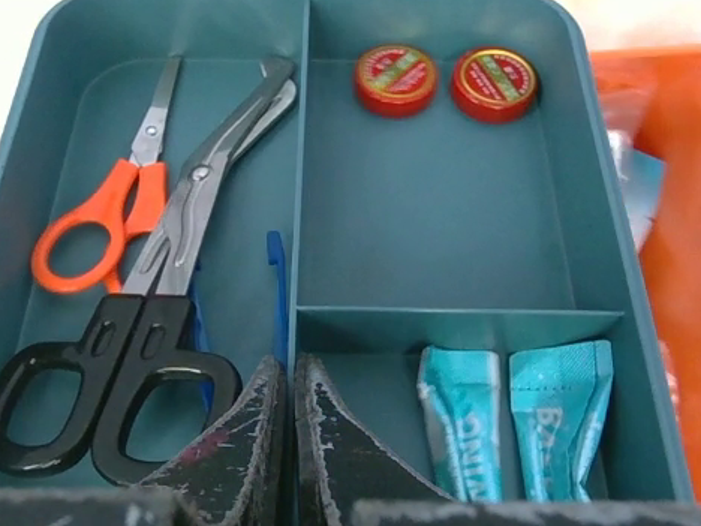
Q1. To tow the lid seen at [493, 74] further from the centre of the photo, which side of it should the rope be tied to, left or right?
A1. right

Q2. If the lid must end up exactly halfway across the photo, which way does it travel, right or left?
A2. left

